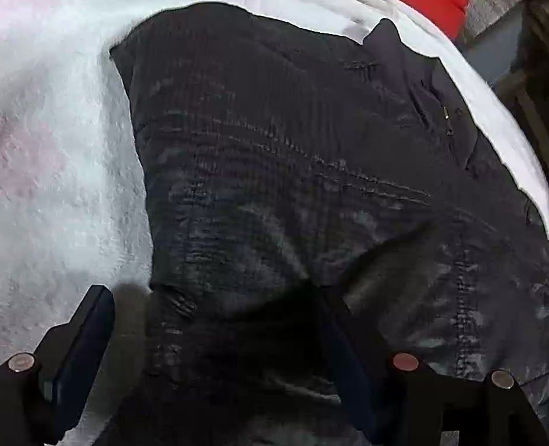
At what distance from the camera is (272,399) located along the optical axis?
0.353 ft

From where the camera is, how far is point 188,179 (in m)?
0.117

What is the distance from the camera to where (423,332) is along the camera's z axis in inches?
5.49

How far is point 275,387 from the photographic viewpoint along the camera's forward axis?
109 millimetres

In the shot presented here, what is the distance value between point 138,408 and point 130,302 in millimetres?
39

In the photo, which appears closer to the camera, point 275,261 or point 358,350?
point 358,350

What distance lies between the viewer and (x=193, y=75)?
0.128 m

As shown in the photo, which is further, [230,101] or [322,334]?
[230,101]

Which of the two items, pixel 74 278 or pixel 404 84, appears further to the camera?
pixel 404 84

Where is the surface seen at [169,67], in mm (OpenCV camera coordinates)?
(-40, -61, 128)

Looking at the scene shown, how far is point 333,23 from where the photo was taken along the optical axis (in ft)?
0.902

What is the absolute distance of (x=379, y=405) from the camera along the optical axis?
72 mm

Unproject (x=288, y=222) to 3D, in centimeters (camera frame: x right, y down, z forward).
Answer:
(0.5, 0.0, 12.1)

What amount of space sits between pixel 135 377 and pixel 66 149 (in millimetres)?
92

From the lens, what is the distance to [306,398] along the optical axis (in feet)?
0.359

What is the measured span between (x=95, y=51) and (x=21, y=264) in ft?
0.356

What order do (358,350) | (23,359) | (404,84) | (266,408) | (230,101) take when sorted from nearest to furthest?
1. (23,359)
2. (358,350)
3. (266,408)
4. (230,101)
5. (404,84)

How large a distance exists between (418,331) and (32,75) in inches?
7.87

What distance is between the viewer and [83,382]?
0.075m

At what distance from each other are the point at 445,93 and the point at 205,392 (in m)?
0.327

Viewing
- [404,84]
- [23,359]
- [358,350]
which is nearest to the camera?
[23,359]

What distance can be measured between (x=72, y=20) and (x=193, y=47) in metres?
0.075

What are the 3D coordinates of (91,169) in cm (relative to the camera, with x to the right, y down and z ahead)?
(-7.1, -2.1, 12.6)
